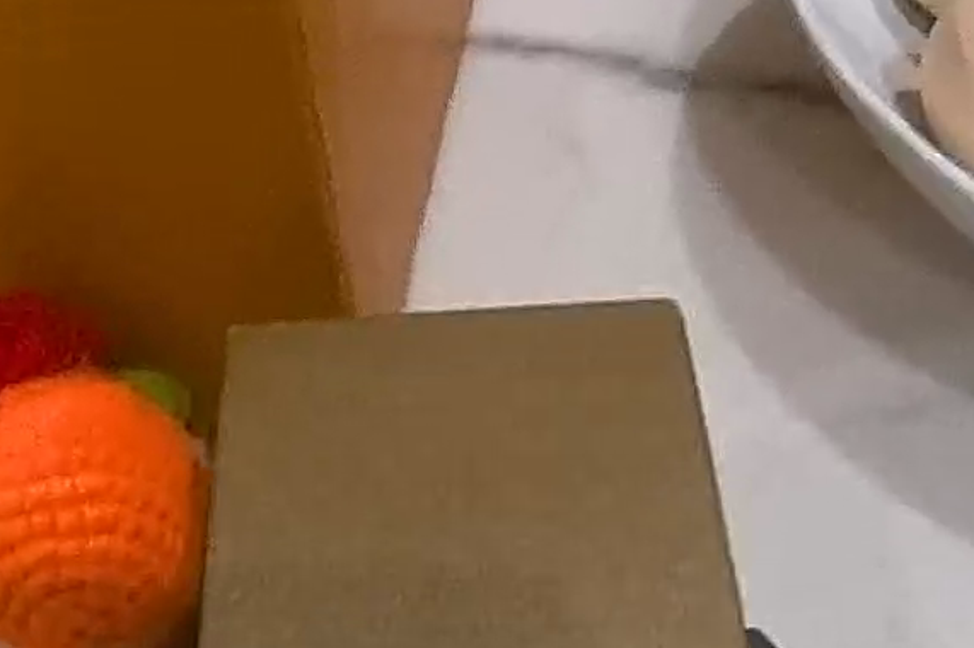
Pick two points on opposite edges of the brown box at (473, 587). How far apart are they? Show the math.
True size ≈ 5.1 cm
Opposite edges: (202, 605), (734, 571)
Apparent size = √((734 - 202)² + (605 - 571)²) = 533 px
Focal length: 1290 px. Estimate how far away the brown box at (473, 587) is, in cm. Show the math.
Depth = focal length × true size / apparent size = 1290 × 5.1 / 533 = 12.3 cm
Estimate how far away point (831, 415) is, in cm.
20.2
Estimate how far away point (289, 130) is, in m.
0.153
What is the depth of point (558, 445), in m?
0.129
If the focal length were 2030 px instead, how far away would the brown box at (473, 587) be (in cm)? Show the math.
Depth = focal length × true size / apparent size = 2030 × 5.1 / 533 = 19.4 cm
